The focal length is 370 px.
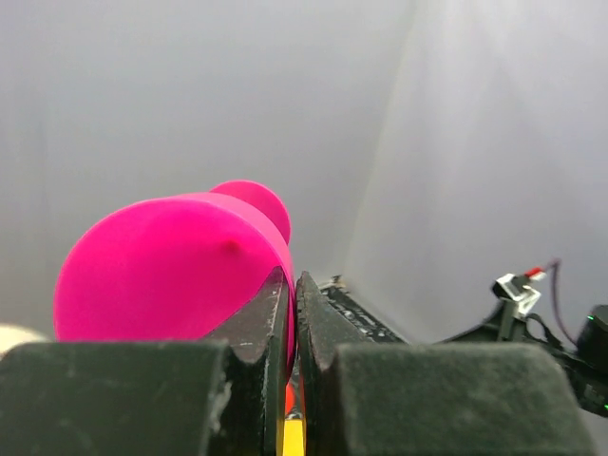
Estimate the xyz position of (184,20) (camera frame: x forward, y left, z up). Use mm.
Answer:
(615, 187, 351)

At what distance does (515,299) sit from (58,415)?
531 mm

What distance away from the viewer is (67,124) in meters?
0.58

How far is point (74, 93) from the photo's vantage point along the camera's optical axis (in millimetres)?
570

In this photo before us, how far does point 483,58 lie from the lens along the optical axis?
29.56 inches

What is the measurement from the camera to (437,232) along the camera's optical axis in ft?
2.95

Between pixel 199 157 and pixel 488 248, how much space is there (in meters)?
0.64

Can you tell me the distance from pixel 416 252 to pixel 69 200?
0.78 m

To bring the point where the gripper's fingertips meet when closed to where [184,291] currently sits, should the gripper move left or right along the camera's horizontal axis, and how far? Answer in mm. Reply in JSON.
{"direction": "left", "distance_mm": 46}

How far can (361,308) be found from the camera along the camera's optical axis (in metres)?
1.07

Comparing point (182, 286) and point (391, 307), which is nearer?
point (182, 286)

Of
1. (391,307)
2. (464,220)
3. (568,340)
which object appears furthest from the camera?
(391,307)

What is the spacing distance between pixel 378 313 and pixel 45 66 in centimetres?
94.1

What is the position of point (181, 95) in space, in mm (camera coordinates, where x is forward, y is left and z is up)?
(670, 208, 244)

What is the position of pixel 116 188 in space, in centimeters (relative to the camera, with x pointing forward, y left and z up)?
(67.2, 32.8, 7.6)

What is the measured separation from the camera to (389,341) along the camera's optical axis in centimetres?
96.2

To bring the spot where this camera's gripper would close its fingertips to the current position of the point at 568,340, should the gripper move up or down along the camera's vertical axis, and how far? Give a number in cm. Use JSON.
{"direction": "down", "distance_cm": 19.2}

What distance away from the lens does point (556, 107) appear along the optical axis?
66.2cm

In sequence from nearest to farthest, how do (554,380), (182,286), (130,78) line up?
1. (554,380)
2. (182,286)
3. (130,78)

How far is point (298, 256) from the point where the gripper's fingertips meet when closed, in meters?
0.91

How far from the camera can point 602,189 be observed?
62.8 centimetres

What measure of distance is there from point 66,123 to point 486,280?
34.05 inches

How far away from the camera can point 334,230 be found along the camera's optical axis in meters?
1.10

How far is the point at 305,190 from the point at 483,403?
93.5cm

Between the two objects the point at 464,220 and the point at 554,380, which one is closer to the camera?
the point at 554,380

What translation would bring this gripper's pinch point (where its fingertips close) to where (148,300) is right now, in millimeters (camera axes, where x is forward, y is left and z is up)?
(1, 58, -10)

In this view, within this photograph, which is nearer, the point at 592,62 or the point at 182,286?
the point at 182,286
